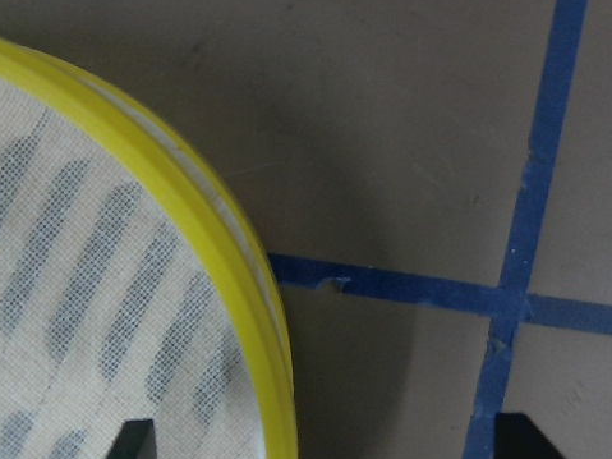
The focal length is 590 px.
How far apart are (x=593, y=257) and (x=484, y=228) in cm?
3.7

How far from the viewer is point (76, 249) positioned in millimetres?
165

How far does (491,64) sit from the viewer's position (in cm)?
18.7

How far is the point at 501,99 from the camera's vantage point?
0.189 metres

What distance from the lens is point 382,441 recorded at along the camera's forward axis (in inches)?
8.04

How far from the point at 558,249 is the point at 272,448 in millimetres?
116

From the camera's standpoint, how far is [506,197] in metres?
0.194

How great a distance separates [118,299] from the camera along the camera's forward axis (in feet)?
0.549

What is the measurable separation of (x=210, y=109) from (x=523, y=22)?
3.95 inches

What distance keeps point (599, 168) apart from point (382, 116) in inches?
2.81

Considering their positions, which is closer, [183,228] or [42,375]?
[183,228]

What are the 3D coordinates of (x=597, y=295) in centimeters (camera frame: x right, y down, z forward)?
(9.5, 2.2, 20.0)

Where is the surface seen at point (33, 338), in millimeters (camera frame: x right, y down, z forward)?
(-79, 31, 169)

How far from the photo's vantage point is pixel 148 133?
133 mm

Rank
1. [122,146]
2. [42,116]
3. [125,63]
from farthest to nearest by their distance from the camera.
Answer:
[125,63]
[42,116]
[122,146]

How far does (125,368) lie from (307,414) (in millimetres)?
64

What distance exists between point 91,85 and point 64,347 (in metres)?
0.078

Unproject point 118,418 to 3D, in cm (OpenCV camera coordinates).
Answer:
(-5.5, 5.6, 17.3)

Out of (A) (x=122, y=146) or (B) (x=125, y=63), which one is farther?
(B) (x=125, y=63)

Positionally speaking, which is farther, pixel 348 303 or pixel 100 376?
pixel 348 303

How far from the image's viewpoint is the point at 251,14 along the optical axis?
18.1 centimetres

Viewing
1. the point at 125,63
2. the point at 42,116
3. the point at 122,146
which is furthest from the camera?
the point at 125,63

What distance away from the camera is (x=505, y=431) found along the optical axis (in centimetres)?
14.3
